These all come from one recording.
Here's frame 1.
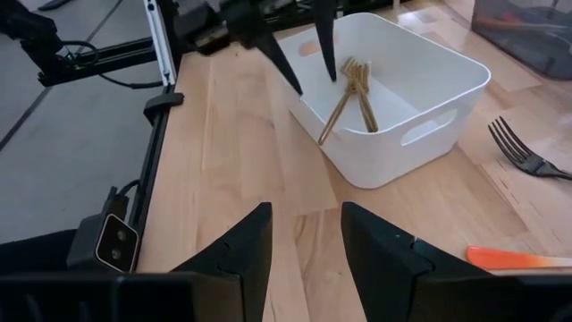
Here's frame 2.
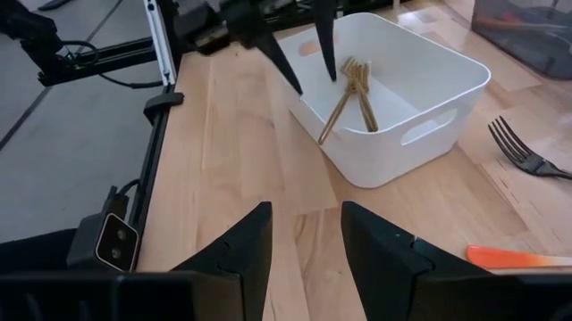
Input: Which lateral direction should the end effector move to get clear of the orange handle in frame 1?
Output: Left.
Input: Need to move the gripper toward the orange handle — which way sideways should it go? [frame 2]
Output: Right.
